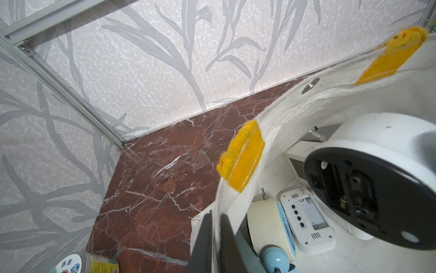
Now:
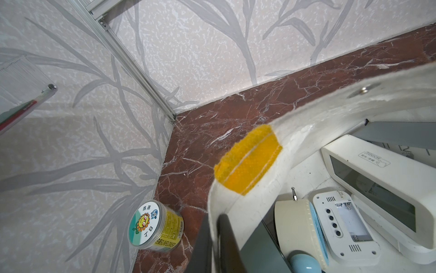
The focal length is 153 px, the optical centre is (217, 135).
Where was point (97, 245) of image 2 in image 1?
out of view
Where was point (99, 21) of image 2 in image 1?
[20, 46]
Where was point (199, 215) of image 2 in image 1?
[138, 258]
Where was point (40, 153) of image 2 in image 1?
out of view
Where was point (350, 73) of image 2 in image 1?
hidden
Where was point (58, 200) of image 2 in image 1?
out of view
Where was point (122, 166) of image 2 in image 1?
[45, 211]
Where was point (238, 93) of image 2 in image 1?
[188, 119]
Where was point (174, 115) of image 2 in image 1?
[123, 142]
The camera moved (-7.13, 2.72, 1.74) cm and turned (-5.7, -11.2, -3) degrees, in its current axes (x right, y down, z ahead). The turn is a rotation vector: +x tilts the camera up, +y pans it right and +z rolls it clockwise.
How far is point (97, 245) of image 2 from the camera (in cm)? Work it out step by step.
In image 1: out of view, so can't triangulate
Estimated depth ~ 35.4 cm
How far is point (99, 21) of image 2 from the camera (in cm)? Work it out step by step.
In image 1: (20, 46)
Lens distortion: small, but non-square pixels can throw off triangulation
Estimated depth ~ 44.6 cm
